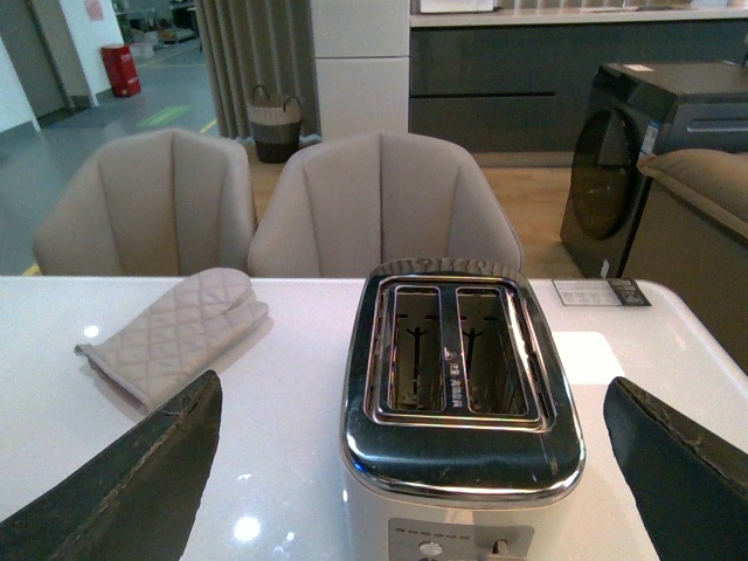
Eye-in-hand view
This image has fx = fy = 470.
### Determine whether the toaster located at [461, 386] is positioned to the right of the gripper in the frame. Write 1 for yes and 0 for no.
1

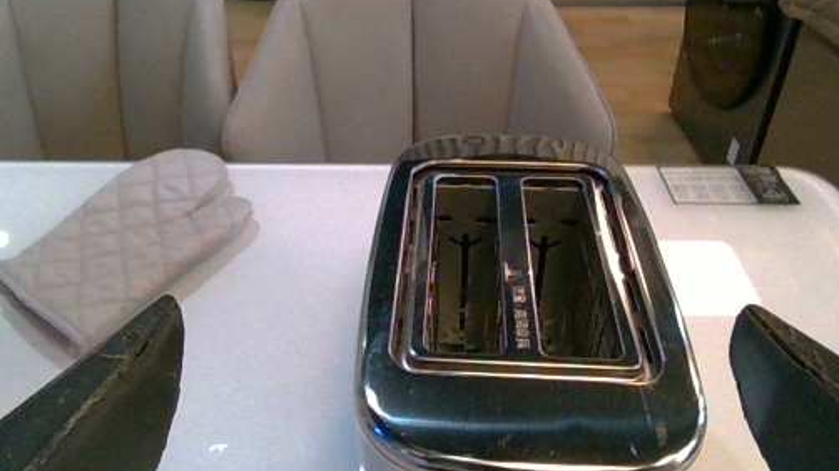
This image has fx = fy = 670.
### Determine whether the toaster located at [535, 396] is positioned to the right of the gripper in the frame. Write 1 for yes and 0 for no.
1

